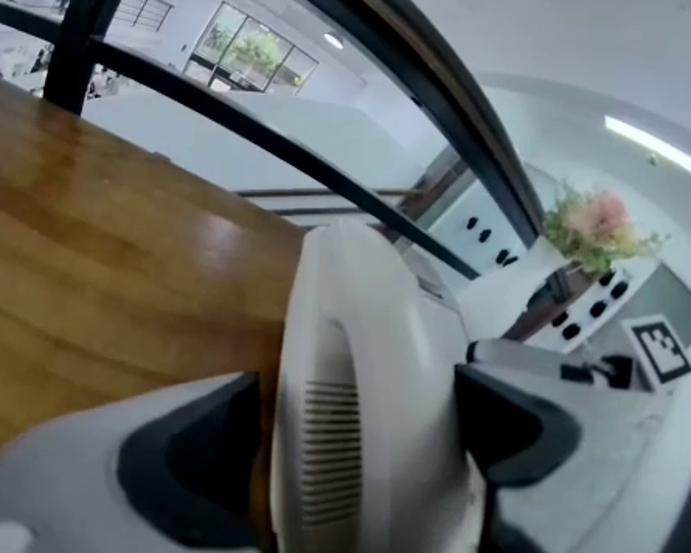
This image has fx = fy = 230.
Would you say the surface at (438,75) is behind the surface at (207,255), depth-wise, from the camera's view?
yes
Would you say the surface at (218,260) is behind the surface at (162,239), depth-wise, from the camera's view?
yes
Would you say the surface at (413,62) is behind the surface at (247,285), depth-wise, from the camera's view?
yes
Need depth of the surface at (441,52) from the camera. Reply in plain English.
0.250 m, roughly.
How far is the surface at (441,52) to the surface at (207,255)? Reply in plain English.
Just about 0.428 m.
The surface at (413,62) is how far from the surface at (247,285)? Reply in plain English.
Somewhere around 0.386 m.
